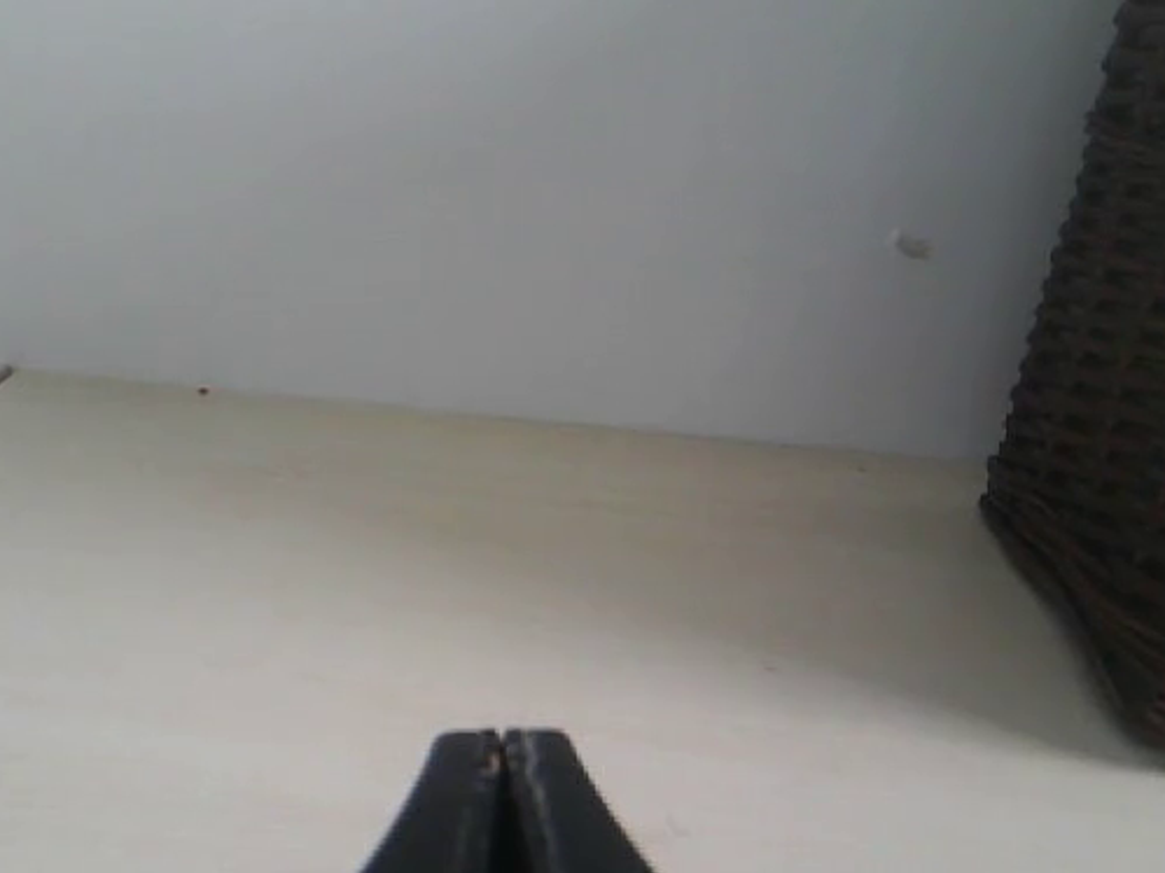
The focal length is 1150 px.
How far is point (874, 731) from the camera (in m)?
0.444
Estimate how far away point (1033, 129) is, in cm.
57.3
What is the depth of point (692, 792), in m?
0.407
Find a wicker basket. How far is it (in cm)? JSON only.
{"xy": [1114, 477], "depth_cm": 48.3}
